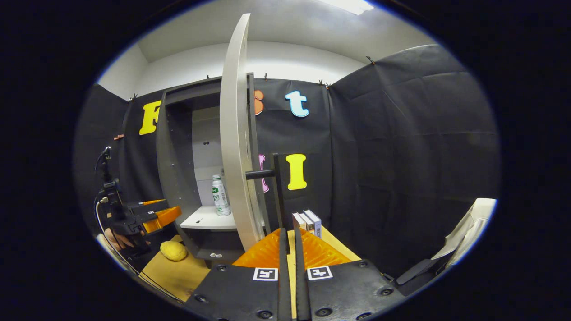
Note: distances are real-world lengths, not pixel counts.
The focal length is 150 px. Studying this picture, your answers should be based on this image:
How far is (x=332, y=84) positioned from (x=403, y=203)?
4.063 ft

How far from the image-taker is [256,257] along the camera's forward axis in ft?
0.26

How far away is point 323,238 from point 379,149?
664 millimetres

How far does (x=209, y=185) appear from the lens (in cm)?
67.3

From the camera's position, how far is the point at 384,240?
612 mm

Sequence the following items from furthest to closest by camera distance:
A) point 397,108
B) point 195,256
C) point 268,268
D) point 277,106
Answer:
point 277,106 > point 397,108 > point 195,256 > point 268,268

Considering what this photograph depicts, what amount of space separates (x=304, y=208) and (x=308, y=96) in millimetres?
1072

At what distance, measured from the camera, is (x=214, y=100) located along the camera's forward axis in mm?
577

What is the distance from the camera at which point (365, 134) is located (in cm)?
83.9

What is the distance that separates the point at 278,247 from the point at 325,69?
1862 mm

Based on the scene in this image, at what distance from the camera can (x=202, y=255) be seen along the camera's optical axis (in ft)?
1.44

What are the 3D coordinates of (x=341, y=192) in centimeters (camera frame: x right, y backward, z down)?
(45.9, -109.0, 29.2)

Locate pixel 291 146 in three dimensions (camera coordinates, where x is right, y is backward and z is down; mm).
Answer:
(42, -1073, -121)

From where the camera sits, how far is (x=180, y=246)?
0.52 m

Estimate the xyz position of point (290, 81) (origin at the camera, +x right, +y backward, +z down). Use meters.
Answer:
(0.041, -1.104, -0.789)

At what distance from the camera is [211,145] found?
2.275 ft

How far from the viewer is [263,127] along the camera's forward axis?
1010mm

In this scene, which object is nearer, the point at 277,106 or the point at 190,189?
the point at 190,189

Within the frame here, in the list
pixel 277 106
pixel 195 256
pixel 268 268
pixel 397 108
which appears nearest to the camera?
pixel 268 268

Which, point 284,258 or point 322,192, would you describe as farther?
point 322,192

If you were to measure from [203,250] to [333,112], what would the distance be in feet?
4.70

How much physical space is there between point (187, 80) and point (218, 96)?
3.503ft
